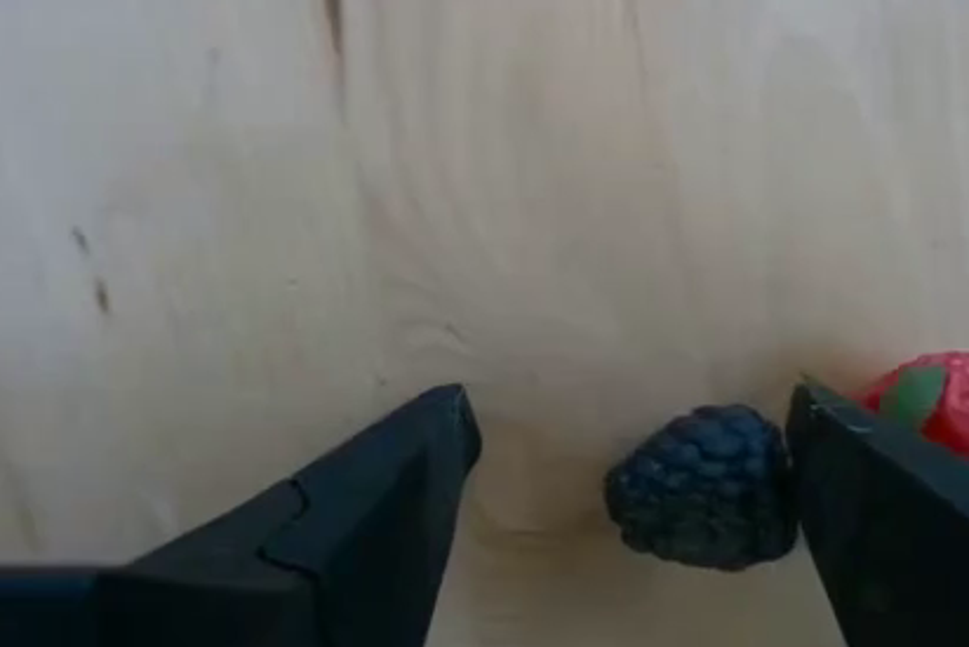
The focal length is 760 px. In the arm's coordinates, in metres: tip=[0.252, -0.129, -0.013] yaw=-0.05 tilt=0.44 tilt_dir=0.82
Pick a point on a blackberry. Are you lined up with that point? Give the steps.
Blackberry: at (704, 488)
Going straight down, the gripper lands at: (608, 418)
Error right in the picture ≈ 0.010 m
Error up in the picture ≈ -0.008 m
Picture right, in the arm's axes = (cos(yaw), sin(yaw)) = (cos(-0.05), sin(-0.05)) = (0.999, -0.050)
Picture up, in the arm's axes = (-sin(yaw), cos(yaw)) = (0.050, 0.999)
Move = error right · picture right + error up · picture up = 0.010 · (0.999, -0.050) + (-0.008) · (0.050, 0.999) = (0.010, -0.008) m
New position = tip + move = (0.252, -0.129) + (0.010, -0.008) = (0.262, -0.137) m
Length of the move = √(0.010² + (-0.008)²) = 0.013 m
Lined up (within 0.02 m)? 0.013 < 0.02, so yes
